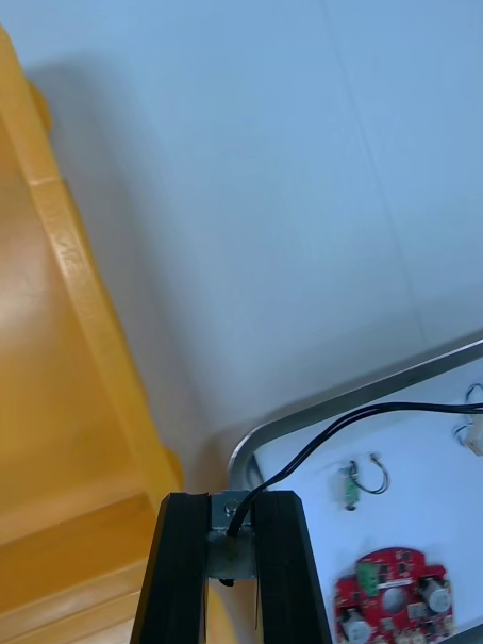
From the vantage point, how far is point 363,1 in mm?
267

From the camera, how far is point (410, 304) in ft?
0.97

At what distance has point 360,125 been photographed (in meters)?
0.28

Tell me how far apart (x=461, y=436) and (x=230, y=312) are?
0.639ft

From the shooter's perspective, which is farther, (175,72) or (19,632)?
(175,72)

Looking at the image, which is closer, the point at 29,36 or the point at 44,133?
the point at 44,133

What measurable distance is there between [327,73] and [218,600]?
1.076 feet

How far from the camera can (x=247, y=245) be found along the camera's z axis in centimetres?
27.8

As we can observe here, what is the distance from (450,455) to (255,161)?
0.25 m

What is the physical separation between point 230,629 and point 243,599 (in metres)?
0.08

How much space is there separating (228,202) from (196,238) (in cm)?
3.2

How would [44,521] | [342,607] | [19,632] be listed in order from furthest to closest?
[342,607], [44,521], [19,632]

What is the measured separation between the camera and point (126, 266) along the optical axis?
272 millimetres

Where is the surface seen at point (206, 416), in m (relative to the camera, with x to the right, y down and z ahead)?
(-0.024, 0.065, 0.290)

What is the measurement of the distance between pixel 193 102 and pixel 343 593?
0.36 m

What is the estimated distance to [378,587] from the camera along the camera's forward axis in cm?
31.1

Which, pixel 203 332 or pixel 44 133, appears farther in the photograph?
pixel 203 332

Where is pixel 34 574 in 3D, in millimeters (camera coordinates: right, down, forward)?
(-122, 148, 246)

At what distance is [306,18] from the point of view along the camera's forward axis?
0.867ft

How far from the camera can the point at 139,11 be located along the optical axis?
25.2cm

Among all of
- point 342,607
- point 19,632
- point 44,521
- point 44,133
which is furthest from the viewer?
point 342,607

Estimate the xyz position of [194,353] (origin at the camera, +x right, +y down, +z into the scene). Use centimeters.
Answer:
(-3.2, 2.1, 28.4)

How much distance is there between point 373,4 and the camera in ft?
0.88
